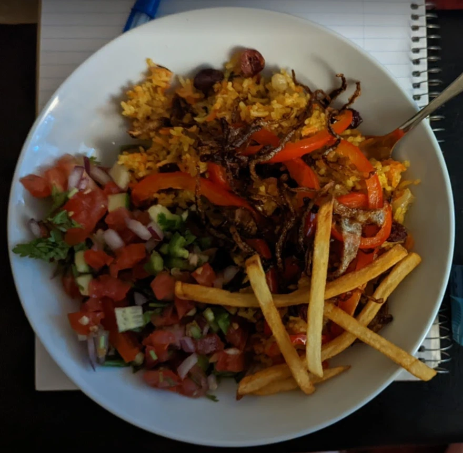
Distance, the crispy fried onion at (349, 243) to the french fry at (298, 294)? No need to be exact. 0.04 m
In the actual world, the diced tomato at (118, 337) is how far from the white ceramic plate at (106, 131)? No need to be exact. 0.12 m
Estimate depth: the diced red onion at (91, 351). No need to be exact. 0.38 m
Judging from the image, how far is the diced red onion at (91, 351) from the point at (46, 374)? No need to be exact. 0.05 m
Guess how far the crispy fried onion at (349, 243) is from the lens. No need to be exact. 0.35 m
Tell me the distance between the camera and the white ceramic plate. No need to be exact. 0.40 m
Give an estimate of the distance between the point at (102, 158) and the point at (337, 124). No need to be exact. 0.14 m
